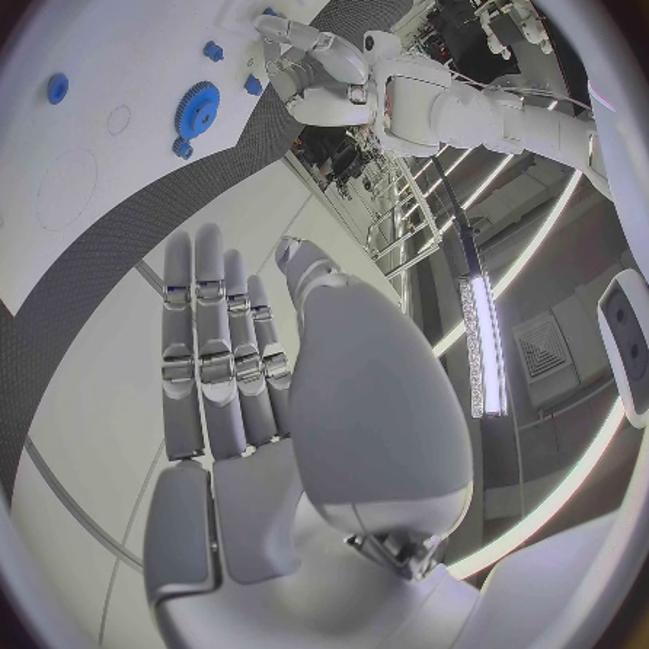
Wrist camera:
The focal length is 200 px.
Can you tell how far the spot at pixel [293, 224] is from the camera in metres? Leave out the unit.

1.186

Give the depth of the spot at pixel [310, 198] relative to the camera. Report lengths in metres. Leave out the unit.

1.154

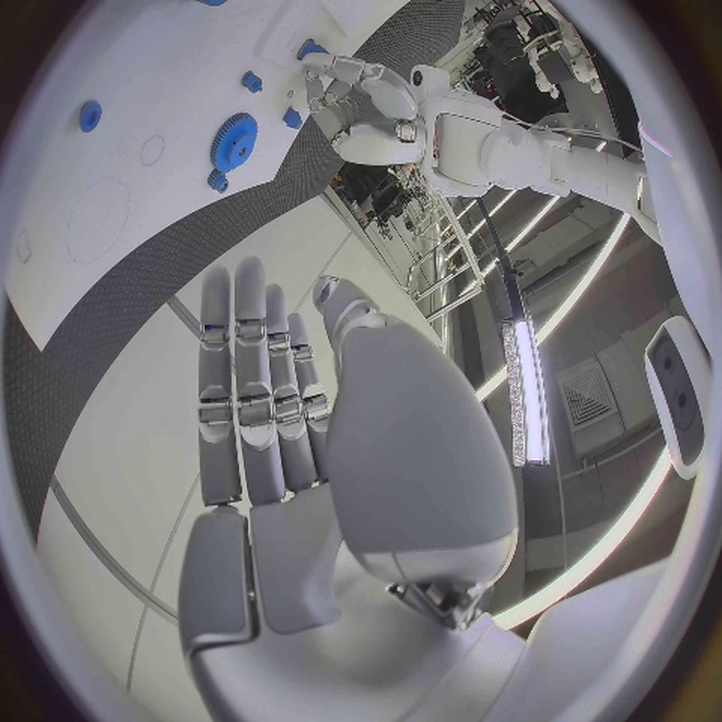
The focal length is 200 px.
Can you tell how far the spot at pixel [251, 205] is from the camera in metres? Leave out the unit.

0.288

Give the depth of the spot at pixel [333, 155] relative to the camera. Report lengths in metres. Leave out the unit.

0.408

